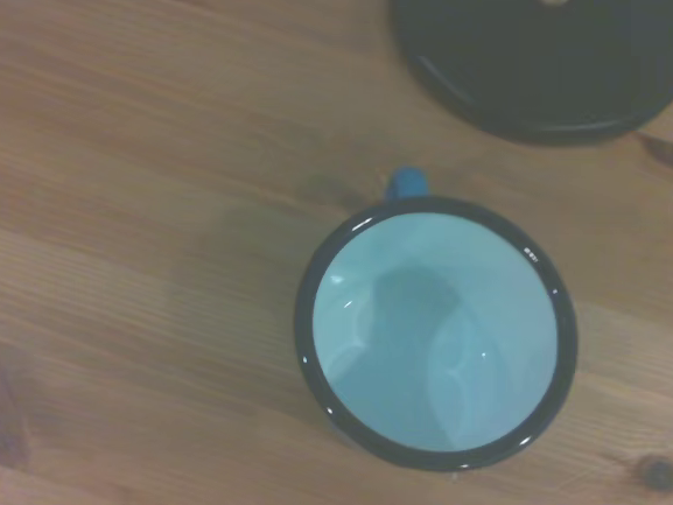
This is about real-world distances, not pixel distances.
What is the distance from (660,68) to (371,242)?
0.175 metres

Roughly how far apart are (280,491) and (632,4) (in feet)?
0.900

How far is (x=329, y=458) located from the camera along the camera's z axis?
0.290 meters

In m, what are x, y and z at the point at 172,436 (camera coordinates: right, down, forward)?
(-0.067, 0.075, 0.290)

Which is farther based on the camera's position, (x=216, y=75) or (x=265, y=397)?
(x=216, y=75)

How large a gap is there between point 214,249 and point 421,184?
0.333 feet

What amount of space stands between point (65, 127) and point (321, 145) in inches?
4.64

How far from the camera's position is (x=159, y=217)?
0.320m

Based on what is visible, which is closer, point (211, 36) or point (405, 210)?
point (405, 210)

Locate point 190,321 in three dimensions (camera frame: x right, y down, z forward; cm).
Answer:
(-6.2, 2.9, 30.6)

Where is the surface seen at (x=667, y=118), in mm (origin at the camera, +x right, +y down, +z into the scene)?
(157, -64, 347)

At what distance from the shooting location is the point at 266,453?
0.951 feet

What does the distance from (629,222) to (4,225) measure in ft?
0.914

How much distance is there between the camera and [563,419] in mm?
299

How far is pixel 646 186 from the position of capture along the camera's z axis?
1.099ft

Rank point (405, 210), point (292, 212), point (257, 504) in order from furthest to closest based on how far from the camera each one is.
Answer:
point (292, 212), point (257, 504), point (405, 210)

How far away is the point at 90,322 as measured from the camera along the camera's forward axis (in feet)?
0.997

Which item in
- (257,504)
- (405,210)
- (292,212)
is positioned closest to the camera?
(405,210)

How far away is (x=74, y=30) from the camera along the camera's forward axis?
0.350m

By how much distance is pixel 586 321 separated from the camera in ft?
1.026

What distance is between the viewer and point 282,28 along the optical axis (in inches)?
14.02

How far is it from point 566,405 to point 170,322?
0.170 m

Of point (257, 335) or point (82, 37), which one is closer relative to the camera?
point (257, 335)
